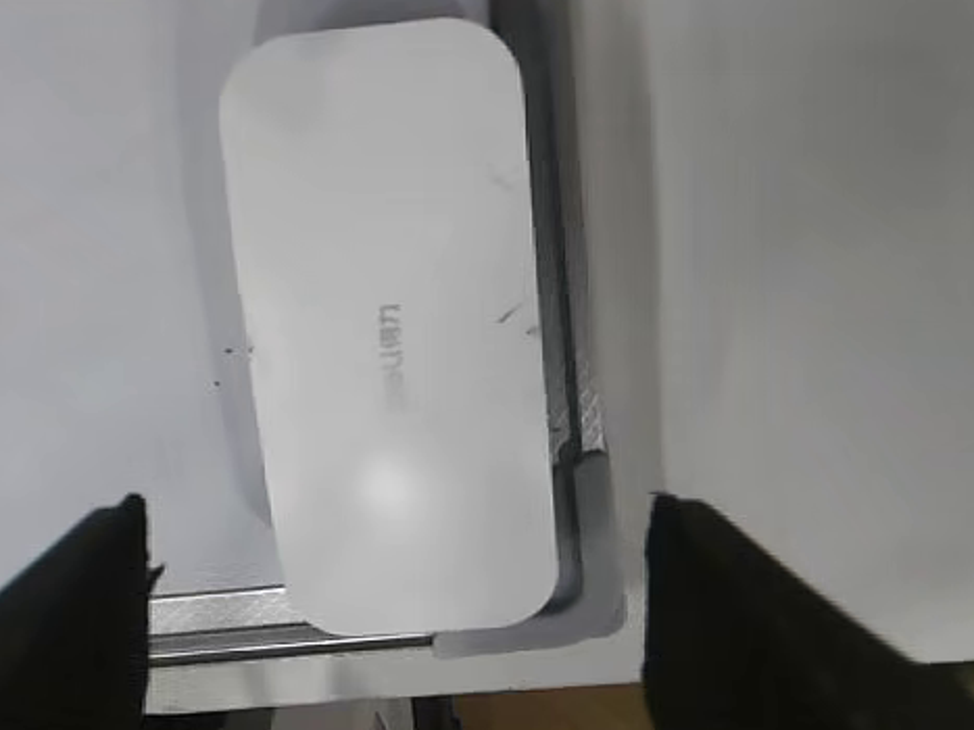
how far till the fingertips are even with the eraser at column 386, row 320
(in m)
about 0.095 metres
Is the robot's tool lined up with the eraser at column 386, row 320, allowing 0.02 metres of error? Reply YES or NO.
YES
